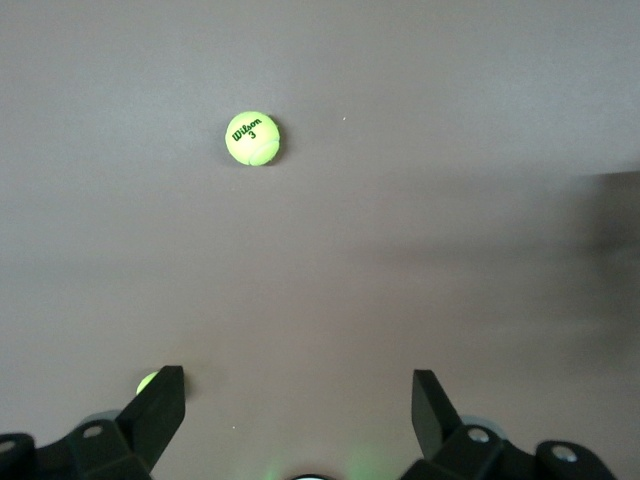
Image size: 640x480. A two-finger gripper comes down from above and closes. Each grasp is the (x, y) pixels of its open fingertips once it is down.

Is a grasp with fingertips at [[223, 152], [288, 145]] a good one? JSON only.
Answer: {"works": true}

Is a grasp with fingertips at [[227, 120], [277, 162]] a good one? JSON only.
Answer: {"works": true}

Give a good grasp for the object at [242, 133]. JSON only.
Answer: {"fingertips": [[252, 172], [256, 105]]}

